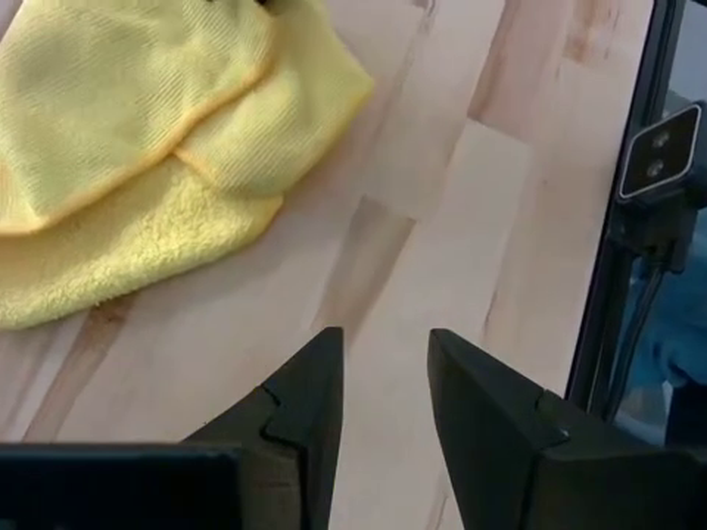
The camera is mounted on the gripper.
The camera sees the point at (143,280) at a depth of two hundred twelve millimetres.
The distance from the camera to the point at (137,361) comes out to two hundred nine millimetres.
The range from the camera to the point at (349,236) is two hundred forty-one millimetres.
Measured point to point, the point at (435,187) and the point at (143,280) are one hundred fifty-two millimetres apart.
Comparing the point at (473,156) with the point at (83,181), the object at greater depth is the point at (473,156).
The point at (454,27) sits two hundred eighty-two millimetres from the camera.
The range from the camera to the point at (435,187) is two hundred fifty-seven millimetres.
